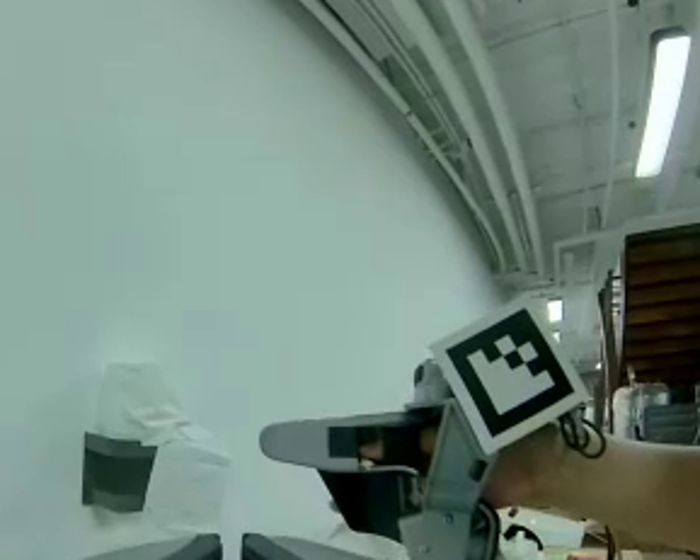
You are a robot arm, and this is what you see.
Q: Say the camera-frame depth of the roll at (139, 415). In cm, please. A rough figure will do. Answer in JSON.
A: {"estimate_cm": 36}
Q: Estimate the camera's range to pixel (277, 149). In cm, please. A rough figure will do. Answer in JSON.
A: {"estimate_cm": 90}
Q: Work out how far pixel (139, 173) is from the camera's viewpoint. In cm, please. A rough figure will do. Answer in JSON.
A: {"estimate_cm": 52}
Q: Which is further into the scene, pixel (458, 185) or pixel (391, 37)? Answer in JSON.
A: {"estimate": "pixel (458, 185)"}
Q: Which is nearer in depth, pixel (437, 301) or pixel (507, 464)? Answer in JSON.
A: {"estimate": "pixel (507, 464)"}
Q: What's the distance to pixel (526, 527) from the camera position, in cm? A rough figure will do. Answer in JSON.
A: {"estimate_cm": 124}
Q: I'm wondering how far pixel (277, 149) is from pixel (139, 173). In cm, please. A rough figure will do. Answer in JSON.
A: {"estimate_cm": 43}
